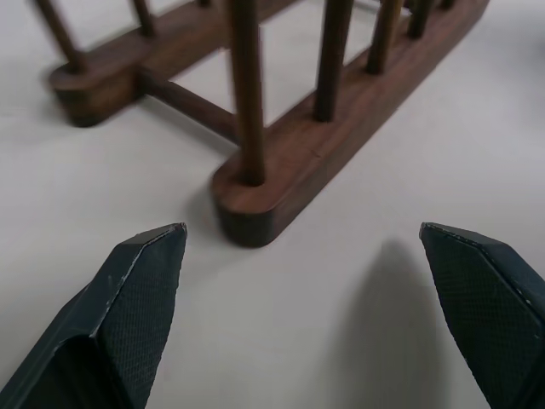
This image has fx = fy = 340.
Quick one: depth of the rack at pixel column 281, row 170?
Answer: It's roughly 10.6 cm from the lens.
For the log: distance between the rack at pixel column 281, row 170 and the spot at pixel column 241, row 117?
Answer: roughly 2.5 cm
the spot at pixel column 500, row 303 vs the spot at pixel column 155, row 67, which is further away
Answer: Probably the spot at pixel column 155, row 67.
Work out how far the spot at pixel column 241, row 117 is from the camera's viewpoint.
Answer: Somewhere near 8.8 cm.
